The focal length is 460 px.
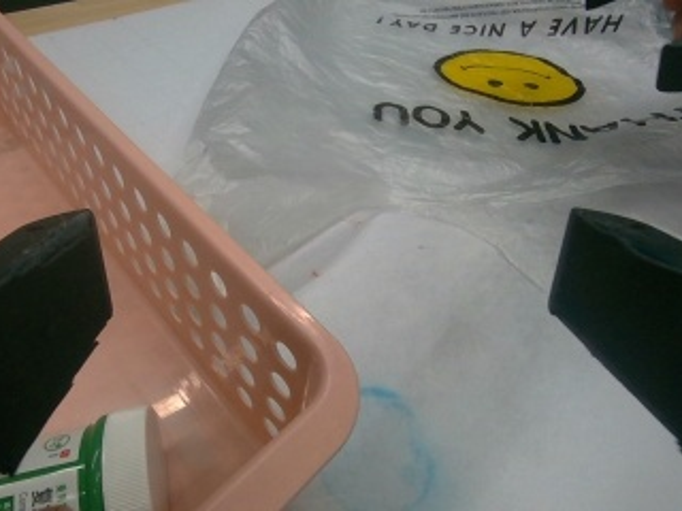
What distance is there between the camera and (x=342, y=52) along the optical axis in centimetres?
38.0

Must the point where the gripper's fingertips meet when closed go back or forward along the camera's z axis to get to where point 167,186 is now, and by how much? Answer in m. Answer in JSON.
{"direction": "forward", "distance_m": 0.029}

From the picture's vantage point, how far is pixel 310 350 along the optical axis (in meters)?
0.110

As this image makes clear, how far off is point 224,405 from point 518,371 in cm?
12.9

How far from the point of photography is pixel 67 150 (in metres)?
0.190

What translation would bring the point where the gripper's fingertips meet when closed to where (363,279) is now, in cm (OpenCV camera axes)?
(1.4, 1.7, 12.4)

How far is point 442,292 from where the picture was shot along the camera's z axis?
234mm

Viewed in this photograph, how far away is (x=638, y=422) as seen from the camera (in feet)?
0.668

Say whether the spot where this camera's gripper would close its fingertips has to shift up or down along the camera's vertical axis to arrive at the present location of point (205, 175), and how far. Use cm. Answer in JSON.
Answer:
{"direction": "up", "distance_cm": 4.2}

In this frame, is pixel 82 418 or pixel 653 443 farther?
pixel 653 443

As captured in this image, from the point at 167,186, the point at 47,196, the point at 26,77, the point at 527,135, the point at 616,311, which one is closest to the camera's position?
the point at 616,311

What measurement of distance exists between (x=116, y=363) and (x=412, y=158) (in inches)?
8.21

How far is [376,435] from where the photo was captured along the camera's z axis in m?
0.183

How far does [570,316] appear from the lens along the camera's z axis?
8.3 cm

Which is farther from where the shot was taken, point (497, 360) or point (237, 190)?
point (237, 190)

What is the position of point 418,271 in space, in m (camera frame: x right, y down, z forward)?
(0.039, 0.008, 0.241)

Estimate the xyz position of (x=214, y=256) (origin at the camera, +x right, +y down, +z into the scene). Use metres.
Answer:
(-0.035, 0.000, 0.127)

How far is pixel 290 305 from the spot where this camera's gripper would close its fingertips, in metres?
0.021

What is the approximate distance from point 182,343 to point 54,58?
0.271 meters

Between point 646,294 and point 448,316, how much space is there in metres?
0.158

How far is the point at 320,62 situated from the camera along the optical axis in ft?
1.192

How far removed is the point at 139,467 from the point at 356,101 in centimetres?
27.9

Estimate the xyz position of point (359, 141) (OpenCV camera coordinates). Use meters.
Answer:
(0.011, -0.074, 0.302)

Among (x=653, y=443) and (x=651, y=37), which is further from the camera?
(x=651, y=37)

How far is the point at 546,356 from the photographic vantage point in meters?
0.218

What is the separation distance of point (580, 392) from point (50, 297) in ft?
0.696

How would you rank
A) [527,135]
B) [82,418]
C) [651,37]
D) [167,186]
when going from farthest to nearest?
[651,37], [527,135], [82,418], [167,186]
